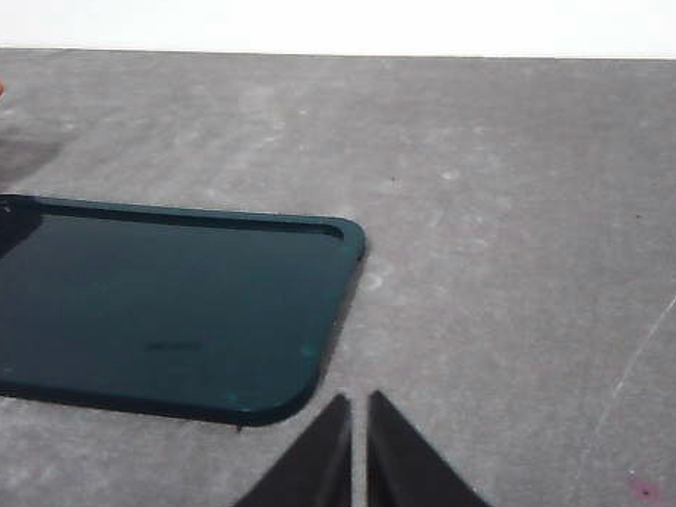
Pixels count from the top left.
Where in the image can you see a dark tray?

<125, 301>

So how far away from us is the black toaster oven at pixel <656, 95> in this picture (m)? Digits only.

not in this picture

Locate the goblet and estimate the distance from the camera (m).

not in frame

